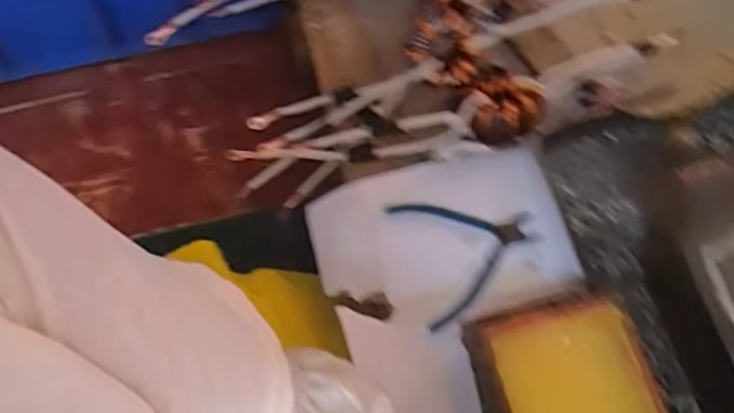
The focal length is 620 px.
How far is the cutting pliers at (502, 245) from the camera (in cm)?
60.5
